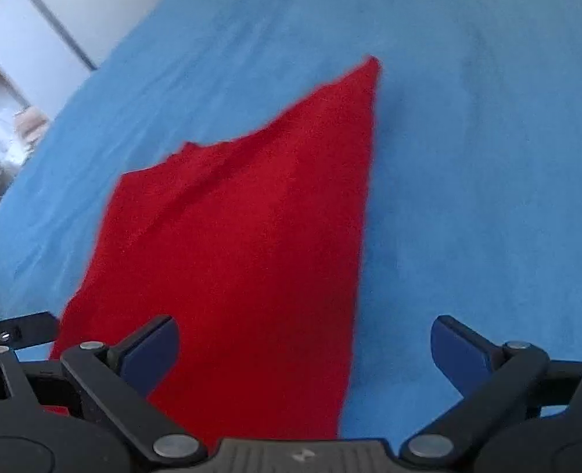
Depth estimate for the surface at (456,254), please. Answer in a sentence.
I'd estimate 18.7 cm.
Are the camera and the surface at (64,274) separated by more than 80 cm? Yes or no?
No.
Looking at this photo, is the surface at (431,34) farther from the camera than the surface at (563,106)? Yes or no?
Yes.
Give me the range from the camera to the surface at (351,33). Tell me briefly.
36.1 cm, roughly.
